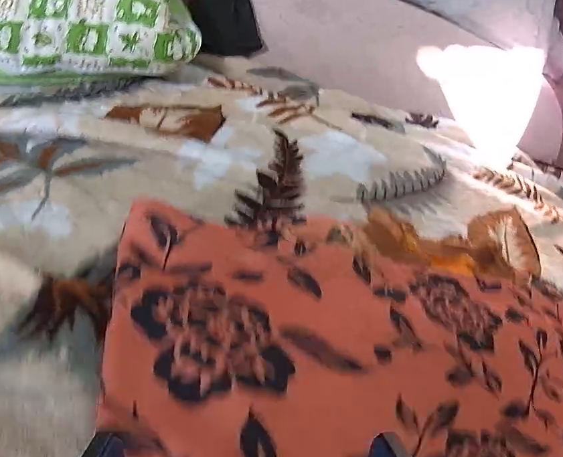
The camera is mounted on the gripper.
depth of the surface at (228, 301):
21cm
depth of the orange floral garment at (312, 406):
17cm
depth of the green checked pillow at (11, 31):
33cm
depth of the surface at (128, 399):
15cm
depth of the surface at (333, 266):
27cm
